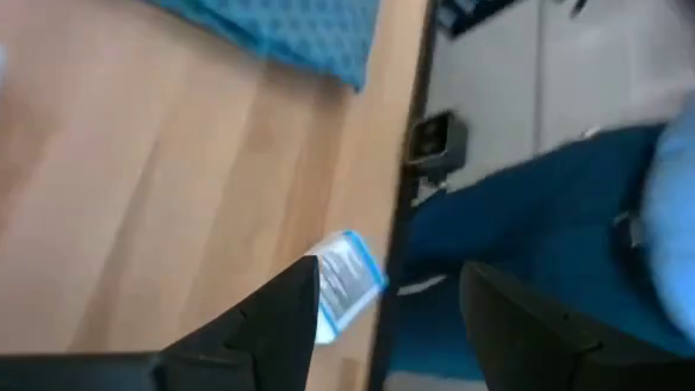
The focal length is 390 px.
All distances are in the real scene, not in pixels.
> Q: distance between point (371, 166) and point (424, 171)?
Close to 5.9 cm.
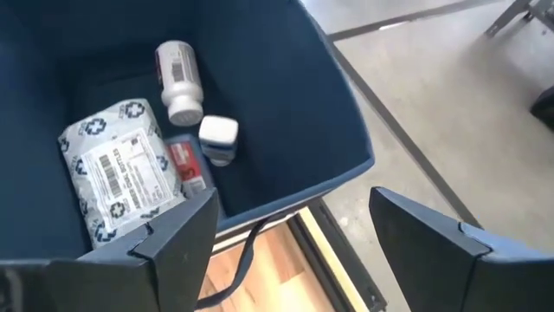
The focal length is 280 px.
> Q: distance between point (518, 197) and point (461, 90)?
Close to 77.2 cm.
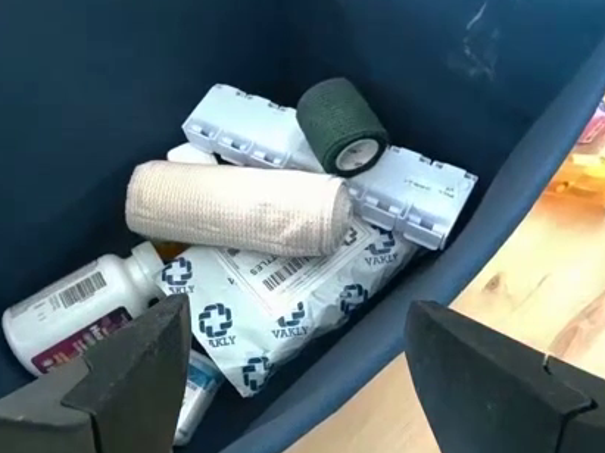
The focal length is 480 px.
> Q: distance between point (411, 86) and point (423, 369)?
Close to 28.4 cm.
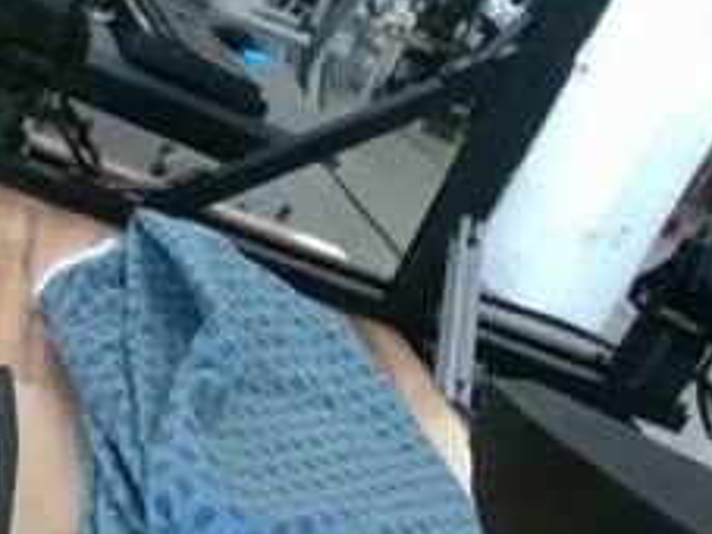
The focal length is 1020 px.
> Q: distance between point (359, 438) and point (327, 17)?
Close to 466.4 cm.
